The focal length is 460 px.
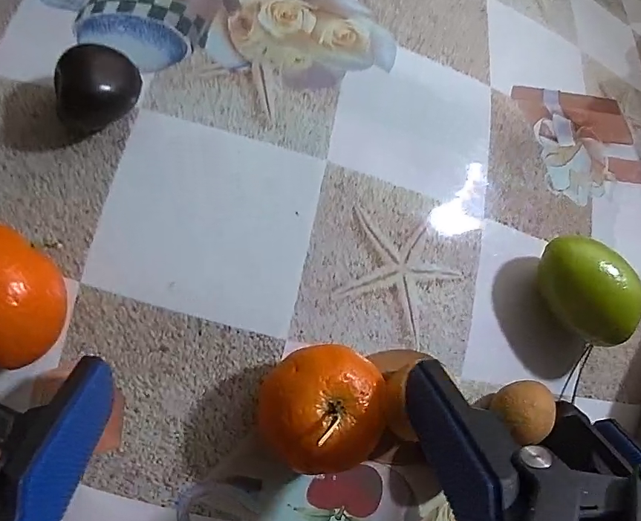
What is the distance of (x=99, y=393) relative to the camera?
0.098 metres

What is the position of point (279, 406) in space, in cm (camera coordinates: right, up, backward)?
(-1.0, -3.8, -11.5)

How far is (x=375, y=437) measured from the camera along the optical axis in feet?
0.398

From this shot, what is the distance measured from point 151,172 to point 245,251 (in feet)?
0.132

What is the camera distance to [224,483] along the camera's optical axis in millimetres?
129

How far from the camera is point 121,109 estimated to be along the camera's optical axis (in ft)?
0.415

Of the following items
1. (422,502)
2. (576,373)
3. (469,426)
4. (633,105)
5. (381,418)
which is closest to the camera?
(469,426)

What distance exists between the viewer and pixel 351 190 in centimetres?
15.8

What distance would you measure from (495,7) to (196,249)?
0.192 metres

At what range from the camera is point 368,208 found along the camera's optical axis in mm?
158

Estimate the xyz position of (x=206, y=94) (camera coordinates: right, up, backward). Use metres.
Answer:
(-0.039, 0.058, -0.148)

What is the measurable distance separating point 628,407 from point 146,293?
0.230 m

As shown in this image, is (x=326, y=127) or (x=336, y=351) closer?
(x=336, y=351)

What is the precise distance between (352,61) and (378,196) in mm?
55

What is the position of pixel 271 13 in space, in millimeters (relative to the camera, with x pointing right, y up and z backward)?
(-17, 97, -160)

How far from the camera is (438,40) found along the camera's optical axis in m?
0.182

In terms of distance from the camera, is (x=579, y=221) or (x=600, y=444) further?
(x=579, y=221)

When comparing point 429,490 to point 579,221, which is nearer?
point 429,490

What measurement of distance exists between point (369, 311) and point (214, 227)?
0.191ft

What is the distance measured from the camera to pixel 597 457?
0.426 ft

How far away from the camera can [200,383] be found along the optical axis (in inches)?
5.26

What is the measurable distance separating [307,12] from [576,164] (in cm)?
14.4

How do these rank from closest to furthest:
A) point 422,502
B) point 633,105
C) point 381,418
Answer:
point 381,418 → point 422,502 → point 633,105
